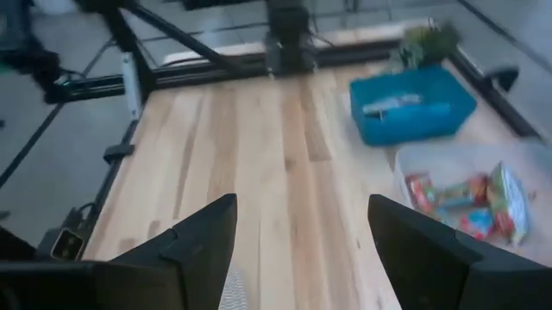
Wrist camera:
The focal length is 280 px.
how far is it the blue bin at pixel (414,106) to the spot at (150,196)

~0.486 m

In the actual world, the spot at (37,109) is how far from the spot at (405,40)?

~2.758 m

When you look at this picture and think about how far things are from the camera, which would you say is nearer, the spot at (405,40) or the spot at (150,196)?

the spot at (150,196)

depth from camera for the blue bin at pixel (414,106)

~0.487 m

In the actual world, the spot at (509,257) is how far from the spot at (92,96)?

~0.868 m

